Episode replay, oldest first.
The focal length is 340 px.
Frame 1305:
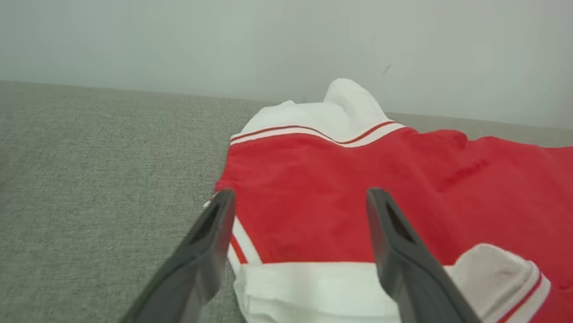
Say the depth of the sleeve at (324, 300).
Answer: 13.7 cm.
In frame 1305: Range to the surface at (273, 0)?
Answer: 41.8 cm.
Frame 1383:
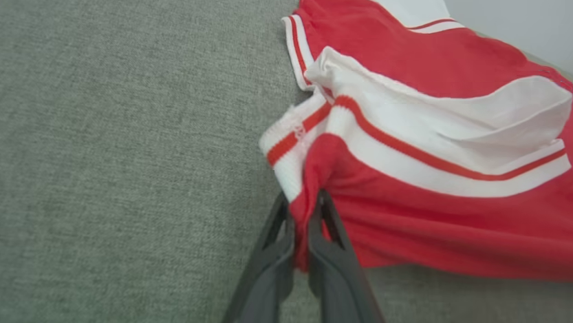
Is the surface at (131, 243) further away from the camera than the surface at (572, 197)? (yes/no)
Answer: No.
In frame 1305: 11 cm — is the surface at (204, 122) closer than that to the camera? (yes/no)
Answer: No.
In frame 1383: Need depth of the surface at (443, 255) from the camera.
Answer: 12.5 cm.
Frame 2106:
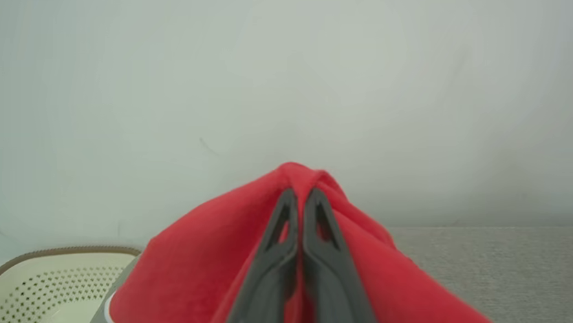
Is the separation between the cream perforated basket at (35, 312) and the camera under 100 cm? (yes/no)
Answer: Yes.
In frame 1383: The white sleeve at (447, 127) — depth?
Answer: 15.2 cm.
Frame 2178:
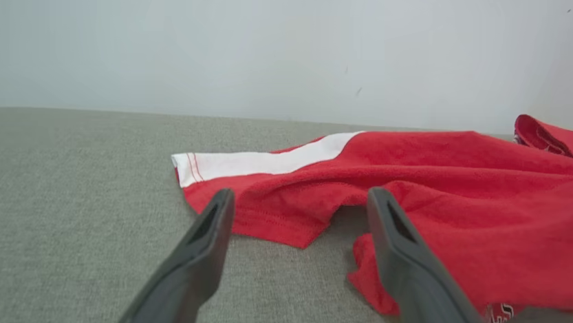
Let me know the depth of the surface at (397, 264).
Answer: 7.8 cm.
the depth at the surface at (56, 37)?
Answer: 46.9 cm.
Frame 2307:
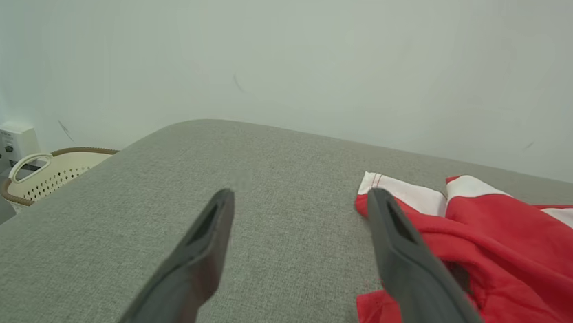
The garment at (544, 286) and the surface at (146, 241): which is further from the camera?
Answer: The surface at (146, 241).
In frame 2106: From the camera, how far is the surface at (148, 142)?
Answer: 44.8 cm.
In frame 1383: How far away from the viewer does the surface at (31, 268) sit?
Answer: 9.5 cm.
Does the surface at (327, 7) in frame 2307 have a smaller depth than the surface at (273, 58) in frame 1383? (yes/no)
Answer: No.
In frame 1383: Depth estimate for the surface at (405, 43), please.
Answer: 23.2 cm.
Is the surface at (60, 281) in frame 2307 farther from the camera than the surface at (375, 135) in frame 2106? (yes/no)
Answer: No.
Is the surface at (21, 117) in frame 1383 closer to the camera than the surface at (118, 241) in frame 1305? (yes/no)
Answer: Yes.
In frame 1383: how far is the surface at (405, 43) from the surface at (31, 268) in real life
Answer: 23.6 cm.
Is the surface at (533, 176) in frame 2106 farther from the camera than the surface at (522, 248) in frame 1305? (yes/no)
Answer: Yes.
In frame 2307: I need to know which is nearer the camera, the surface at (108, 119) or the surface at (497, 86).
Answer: The surface at (497, 86).
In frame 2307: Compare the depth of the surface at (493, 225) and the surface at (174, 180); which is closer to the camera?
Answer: The surface at (493, 225).
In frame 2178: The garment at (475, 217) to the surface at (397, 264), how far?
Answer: 13.8 cm.
